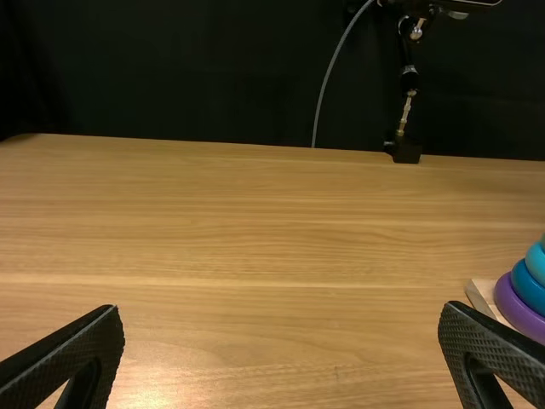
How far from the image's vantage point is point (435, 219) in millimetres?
432

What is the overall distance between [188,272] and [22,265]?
152 mm

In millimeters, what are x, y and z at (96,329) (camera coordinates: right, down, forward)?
(-39, 27, 71)

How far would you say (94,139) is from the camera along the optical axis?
0.573m

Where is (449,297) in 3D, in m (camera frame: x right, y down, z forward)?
(0.163, 0.089, 0.310)

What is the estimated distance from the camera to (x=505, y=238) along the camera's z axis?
40.7 cm

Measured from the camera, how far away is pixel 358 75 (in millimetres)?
660

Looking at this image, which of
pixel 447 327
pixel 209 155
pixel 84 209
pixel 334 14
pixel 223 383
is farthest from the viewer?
pixel 334 14

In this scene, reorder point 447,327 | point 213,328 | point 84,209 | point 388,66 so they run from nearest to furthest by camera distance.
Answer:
point 447,327
point 213,328
point 84,209
point 388,66

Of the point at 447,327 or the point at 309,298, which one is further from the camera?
the point at 309,298

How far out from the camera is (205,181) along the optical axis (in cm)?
47.3

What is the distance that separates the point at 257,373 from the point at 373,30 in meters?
0.619

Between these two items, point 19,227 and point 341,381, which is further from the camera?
point 19,227

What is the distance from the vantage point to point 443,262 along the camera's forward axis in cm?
35.5

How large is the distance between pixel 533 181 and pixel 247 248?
0.528 m

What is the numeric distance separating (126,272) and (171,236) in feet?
0.213

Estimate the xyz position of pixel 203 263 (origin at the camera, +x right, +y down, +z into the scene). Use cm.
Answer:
(-7.0, 6.0, 32.6)

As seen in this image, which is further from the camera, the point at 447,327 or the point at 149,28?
the point at 149,28

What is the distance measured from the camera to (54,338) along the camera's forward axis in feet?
0.221

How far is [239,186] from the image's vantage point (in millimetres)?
468

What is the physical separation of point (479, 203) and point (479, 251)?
0.434 feet

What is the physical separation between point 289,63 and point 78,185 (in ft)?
1.435

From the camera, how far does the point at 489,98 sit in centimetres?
69.7
